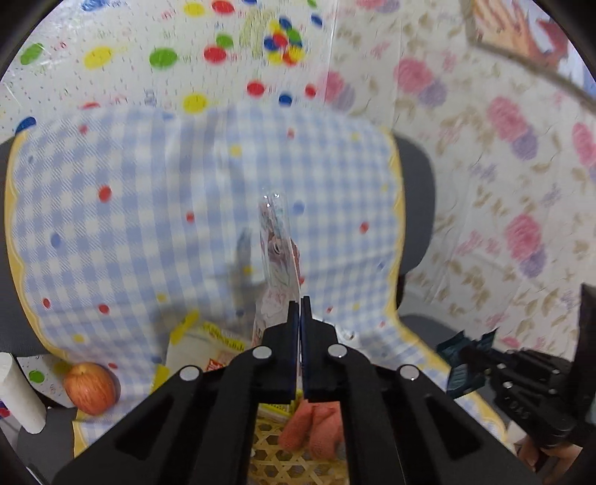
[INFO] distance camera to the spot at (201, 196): 9 inches
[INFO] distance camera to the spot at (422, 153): 15 inches
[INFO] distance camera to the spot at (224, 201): 9 inches
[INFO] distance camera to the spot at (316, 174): 11 inches
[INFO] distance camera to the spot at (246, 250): 10 inches
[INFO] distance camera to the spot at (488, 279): 17 inches
